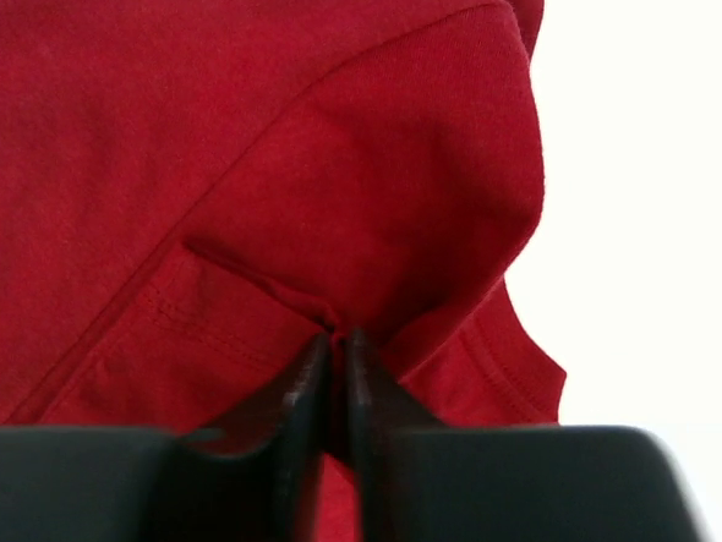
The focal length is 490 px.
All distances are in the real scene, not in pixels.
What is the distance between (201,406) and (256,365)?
0.076 feet

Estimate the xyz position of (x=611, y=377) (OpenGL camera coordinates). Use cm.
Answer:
(11.3, -4.8, -21.7)

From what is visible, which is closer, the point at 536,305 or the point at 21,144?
the point at 21,144

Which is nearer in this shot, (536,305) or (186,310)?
(186,310)

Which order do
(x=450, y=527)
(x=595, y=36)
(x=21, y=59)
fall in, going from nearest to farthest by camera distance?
(x=450, y=527) < (x=21, y=59) < (x=595, y=36)

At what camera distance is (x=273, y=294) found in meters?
0.160

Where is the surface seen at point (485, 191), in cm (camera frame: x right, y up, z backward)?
(3.7, 2.4, -14.5)

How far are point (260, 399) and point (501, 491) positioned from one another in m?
0.067

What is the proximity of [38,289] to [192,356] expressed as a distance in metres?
0.049

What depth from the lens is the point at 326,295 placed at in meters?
0.164

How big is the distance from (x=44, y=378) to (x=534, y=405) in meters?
0.176

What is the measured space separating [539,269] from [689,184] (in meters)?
0.078

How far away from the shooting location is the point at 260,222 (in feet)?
0.506

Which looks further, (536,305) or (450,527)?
(536,305)

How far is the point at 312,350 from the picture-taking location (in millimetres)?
148

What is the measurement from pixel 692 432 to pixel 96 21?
0.302 m

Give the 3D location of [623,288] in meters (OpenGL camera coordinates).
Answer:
(0.113, -0.007, -0.207)

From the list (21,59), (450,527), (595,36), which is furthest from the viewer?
(595,36)

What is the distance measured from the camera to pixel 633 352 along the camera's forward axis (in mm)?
218

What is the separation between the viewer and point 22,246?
13.9 centimetres

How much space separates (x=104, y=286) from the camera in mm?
146

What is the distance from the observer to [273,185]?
15.1 centimetres

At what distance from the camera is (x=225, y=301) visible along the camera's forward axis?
156 mm
